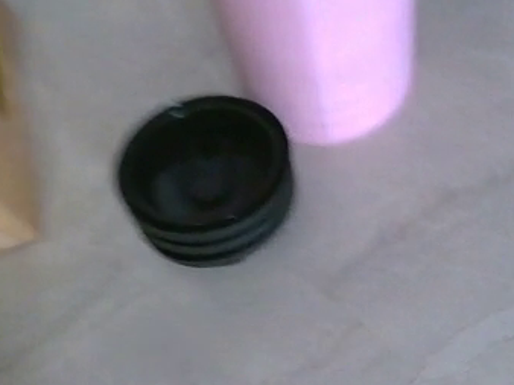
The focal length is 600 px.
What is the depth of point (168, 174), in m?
0.319
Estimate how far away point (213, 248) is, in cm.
28.9
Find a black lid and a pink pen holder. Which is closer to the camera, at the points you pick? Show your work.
Black lid: at (204, 180), depth ≈ 31.4 cm
Pink pen holder: at (306, 6), depth ≈ 24.7 cm
Comparison: 24.7 < 31.4
Closer: pink pen holder
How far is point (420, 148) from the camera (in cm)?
33.2
